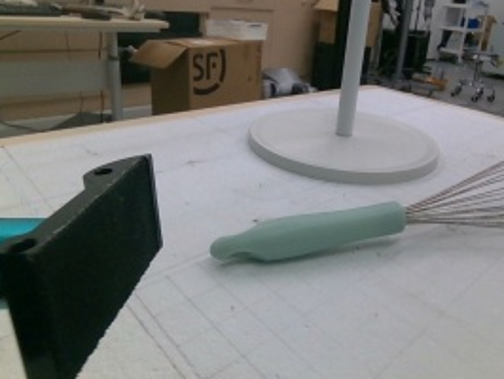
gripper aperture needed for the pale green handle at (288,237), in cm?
2.4 cm
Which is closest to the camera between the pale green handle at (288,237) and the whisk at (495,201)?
the pale green handle
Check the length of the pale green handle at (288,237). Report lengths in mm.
130 mm
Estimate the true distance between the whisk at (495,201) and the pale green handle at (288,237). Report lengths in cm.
21.3 cm
